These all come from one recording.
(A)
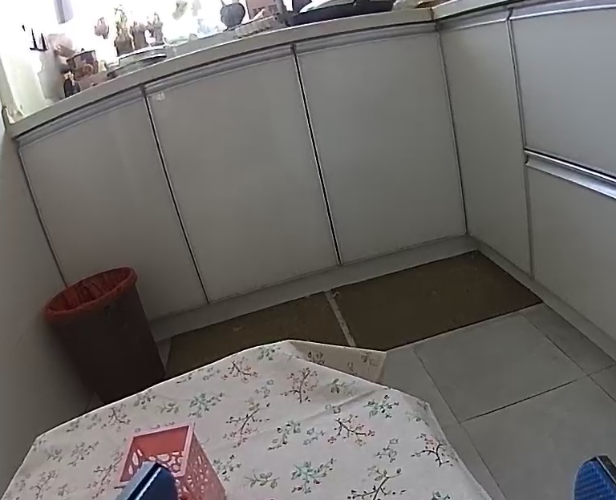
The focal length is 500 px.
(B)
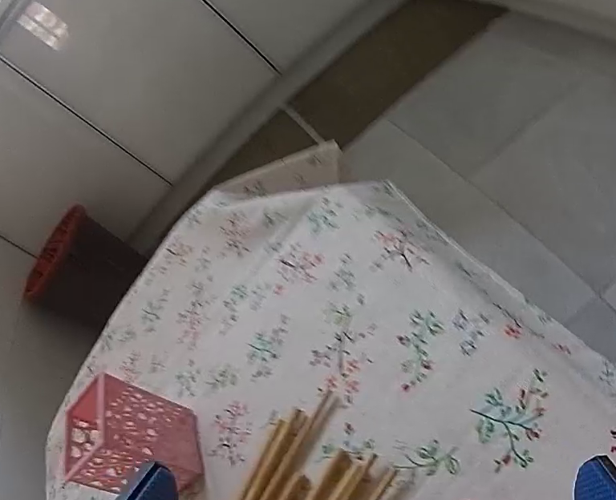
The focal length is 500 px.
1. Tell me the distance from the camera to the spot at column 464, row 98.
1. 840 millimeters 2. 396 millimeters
1
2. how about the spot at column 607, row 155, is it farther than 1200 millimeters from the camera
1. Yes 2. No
2
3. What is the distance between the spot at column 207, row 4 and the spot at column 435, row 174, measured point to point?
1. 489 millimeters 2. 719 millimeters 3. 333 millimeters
2
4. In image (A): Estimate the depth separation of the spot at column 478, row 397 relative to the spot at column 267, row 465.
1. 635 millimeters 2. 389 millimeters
2
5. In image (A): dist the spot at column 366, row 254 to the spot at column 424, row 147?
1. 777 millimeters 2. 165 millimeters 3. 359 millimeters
3
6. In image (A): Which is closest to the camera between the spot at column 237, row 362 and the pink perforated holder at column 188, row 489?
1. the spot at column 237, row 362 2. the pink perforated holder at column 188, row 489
2
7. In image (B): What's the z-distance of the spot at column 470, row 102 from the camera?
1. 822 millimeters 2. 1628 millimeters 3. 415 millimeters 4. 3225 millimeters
1
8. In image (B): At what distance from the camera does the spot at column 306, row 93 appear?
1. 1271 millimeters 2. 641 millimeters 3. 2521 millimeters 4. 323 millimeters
1
